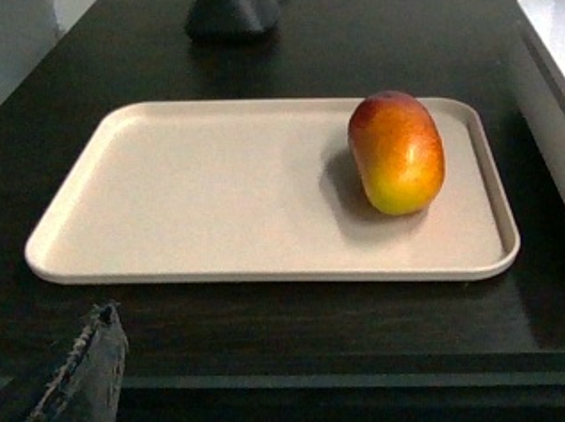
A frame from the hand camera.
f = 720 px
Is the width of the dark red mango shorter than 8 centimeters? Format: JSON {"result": true}
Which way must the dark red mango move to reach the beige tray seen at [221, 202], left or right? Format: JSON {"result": "left"}
